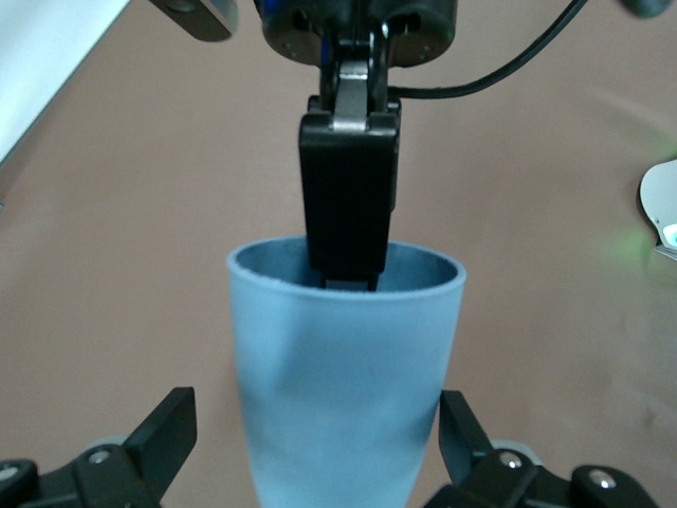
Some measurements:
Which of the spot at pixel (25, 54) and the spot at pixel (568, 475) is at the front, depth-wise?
spot at pixel (568, 475)
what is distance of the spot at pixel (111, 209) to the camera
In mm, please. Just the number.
589
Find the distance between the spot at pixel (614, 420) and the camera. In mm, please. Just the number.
612
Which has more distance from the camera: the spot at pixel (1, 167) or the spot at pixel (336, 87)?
spot at pixel (1, 167)
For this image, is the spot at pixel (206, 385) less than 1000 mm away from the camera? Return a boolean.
true
